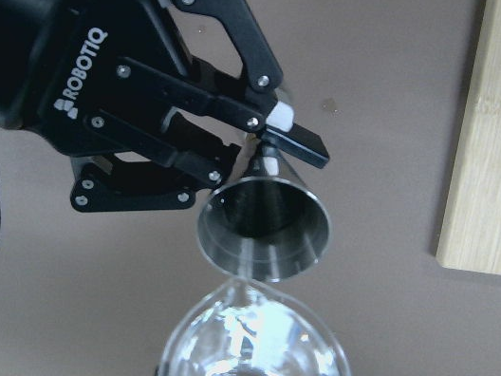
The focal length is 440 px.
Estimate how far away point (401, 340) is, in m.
0.416
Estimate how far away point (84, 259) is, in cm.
45.8
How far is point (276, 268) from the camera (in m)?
0.168
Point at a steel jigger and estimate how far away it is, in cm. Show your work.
Pixel: (264, 224)
Edge pixels: (225, 186), (304, 270)
Apparent size = √((304 - 225)² + (270 - 186)²) = 115 px
Physical size ≈ 4.3 cm
Distance = focal length × physical size / apparent size = 440 × 4.3 / 115 = 16.5 cm
